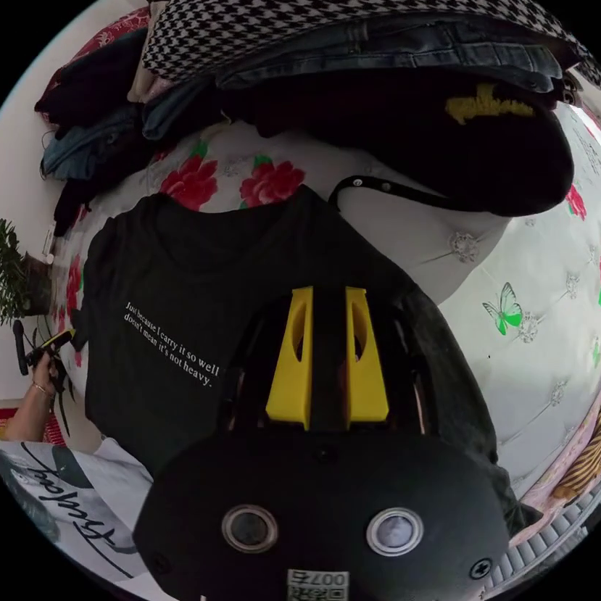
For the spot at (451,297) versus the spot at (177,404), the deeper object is the spot at (177,404).
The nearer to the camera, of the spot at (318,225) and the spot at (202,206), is the spot at (318,225).
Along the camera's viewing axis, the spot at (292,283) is 198 mm out.
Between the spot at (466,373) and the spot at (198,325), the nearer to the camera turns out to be the spot at (466,373).
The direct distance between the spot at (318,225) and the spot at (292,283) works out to 65 mm.
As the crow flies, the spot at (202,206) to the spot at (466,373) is 378 mm.
